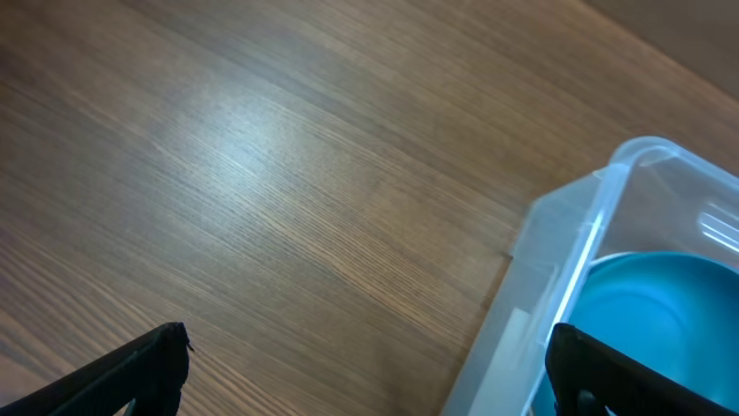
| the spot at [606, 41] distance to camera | 39.6 centimeters |
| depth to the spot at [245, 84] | 36.3 centimeters |
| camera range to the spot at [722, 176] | 23.9 centimeters |
